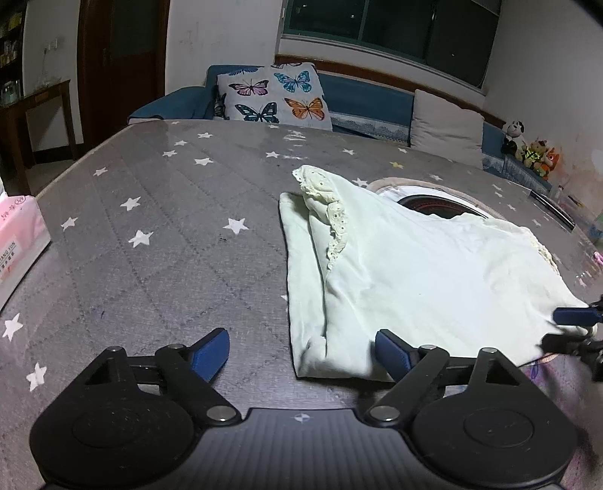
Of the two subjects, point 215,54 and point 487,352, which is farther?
point 215,54

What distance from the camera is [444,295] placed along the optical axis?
0.237 m

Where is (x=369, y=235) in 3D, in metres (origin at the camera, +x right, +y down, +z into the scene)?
(0.064, -0.029, 0.271)

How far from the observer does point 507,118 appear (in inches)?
69.52

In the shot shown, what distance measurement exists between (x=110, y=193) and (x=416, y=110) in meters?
1.851

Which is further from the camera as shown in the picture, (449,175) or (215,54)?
(215,54)

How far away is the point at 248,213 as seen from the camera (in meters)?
0.284

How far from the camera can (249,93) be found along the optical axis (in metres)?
1.298

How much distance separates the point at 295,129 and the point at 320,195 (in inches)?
12.96

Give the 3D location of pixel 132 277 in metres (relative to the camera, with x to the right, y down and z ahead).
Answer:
(-0.141, 0.010, 0.200)

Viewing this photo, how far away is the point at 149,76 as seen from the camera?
1.479 metres

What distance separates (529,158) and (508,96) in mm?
777

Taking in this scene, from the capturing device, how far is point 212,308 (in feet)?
0.637

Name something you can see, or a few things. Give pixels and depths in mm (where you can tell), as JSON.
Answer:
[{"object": "pale green folded garment", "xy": [414, 271], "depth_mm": 252}, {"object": "pink tissue box", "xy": [19, 237]}, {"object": "grey star-printed bench", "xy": [158, 264], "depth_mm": 215}]

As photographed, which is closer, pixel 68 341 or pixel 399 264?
pixel 68 341

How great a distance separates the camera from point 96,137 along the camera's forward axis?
1.717 meters

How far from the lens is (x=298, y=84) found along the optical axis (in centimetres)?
136.0

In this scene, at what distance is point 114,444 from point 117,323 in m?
0.161
